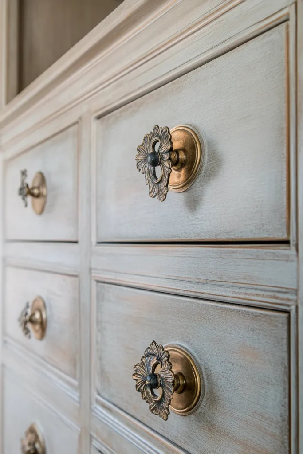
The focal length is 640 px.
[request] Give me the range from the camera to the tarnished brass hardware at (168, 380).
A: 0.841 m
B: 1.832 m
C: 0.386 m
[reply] C
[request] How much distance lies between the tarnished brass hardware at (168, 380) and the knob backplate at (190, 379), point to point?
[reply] 0.015 m
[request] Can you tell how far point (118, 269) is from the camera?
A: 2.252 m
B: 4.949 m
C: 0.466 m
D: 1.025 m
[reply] C
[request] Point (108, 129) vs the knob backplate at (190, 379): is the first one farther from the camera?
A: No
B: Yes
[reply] B
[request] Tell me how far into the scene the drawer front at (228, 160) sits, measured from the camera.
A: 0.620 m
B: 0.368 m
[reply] B
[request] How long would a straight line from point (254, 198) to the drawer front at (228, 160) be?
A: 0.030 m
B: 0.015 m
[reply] A
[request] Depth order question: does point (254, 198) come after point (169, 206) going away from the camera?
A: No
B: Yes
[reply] A
